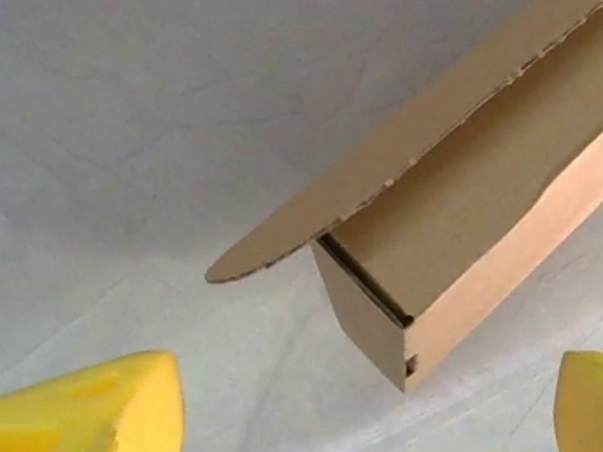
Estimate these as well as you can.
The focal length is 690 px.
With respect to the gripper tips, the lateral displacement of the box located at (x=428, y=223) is 1.6 cm to the right.
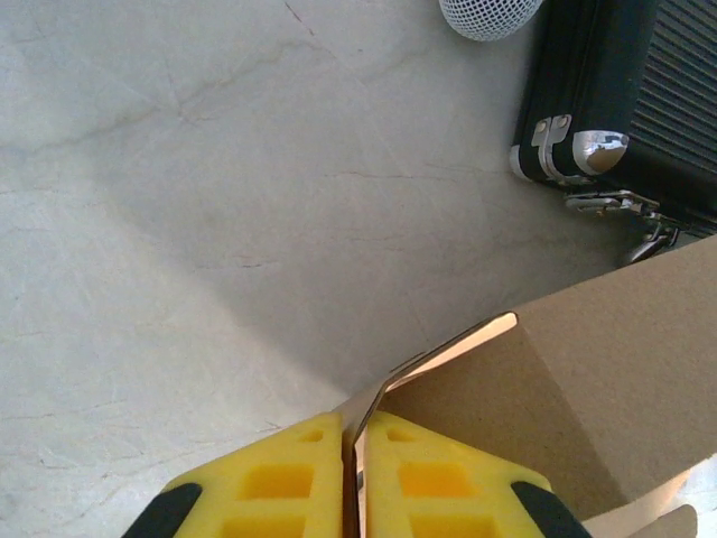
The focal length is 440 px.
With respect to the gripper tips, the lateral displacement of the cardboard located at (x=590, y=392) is 4.8 cm to the right.
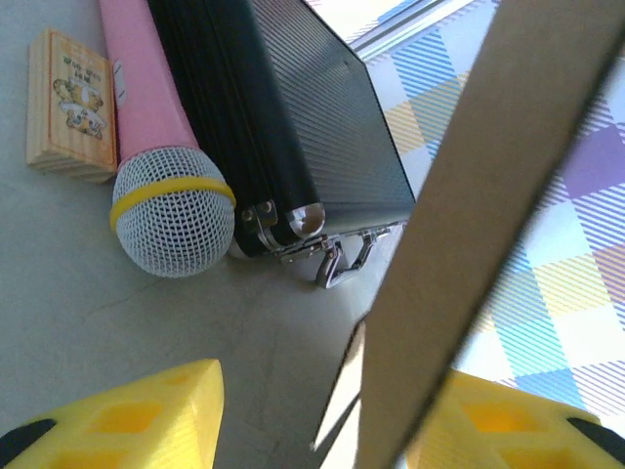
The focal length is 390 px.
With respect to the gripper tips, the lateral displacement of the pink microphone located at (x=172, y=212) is 5.2 cm to the left.
